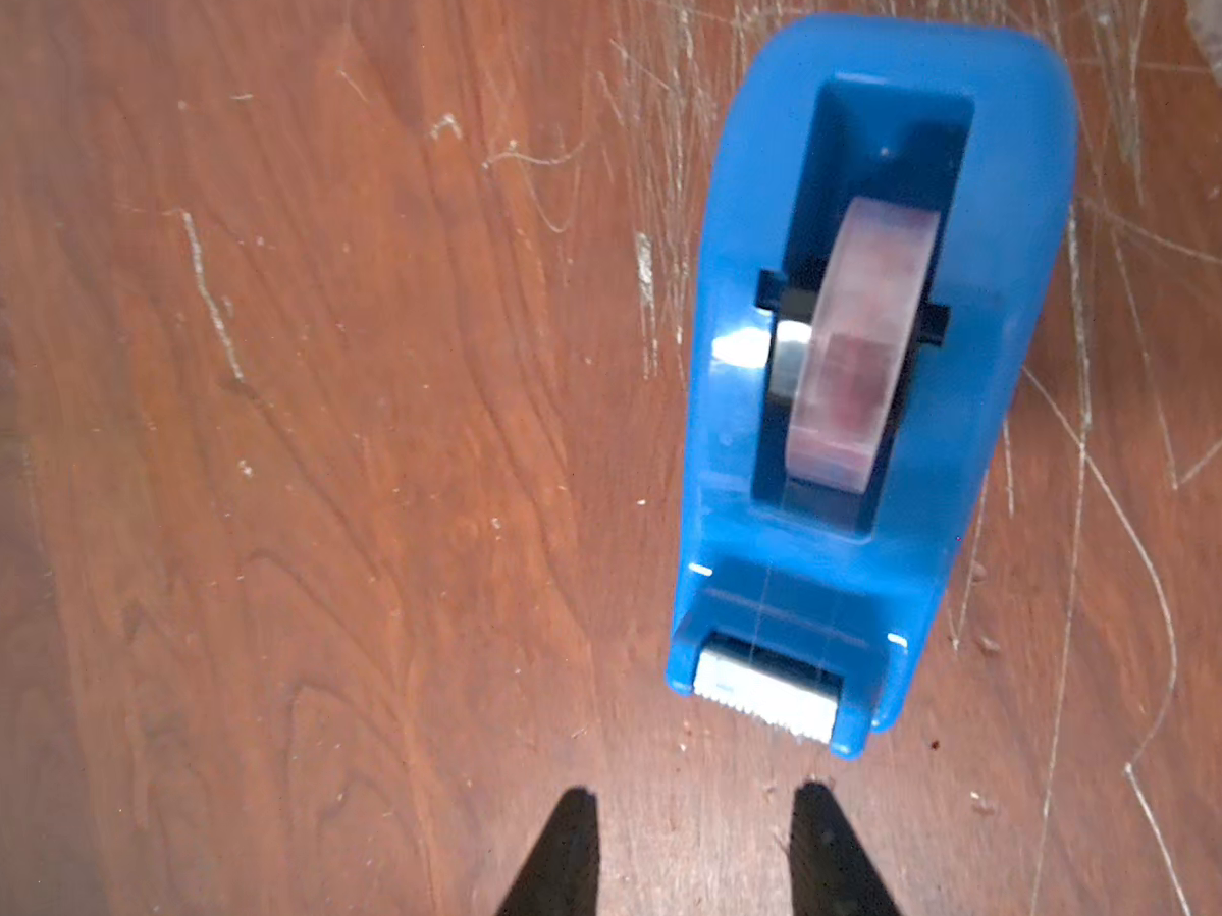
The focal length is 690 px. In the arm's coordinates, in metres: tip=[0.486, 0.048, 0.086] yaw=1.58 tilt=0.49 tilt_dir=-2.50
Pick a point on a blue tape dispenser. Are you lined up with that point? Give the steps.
Blue tape dispenser: pixel (892, 175)
Where the gripper would land: (754, 730)
Error right in the picture ≈ 0.022 m
Error up in the picture ≈ 0.090 m
Picture right, in the arm's axes = (cos(yaw), sin(yaw)) = (cos(1.58), sin(1.58)) = (-0.009, 1.000)
Picture up, in the arm's axes = (-sin(yaw), cos(yaw)) = (-1.000, -0.009)
Move = error right × picture right + error up × picture up = 0.022 × (-0.009, 1.000) + 0.090 × (-1.000, -0.009) = (-0.090, 0.021) m
Goal = tip + move = (0.486, 0.048) + (-0.090, 0.021) = (0.396, 0.069) m
Length of the move = √((-0.090)² + 0.021²) = 0.092 m
Lined up (within 0.02 m)? 0.092 ≥ 0.02, so no
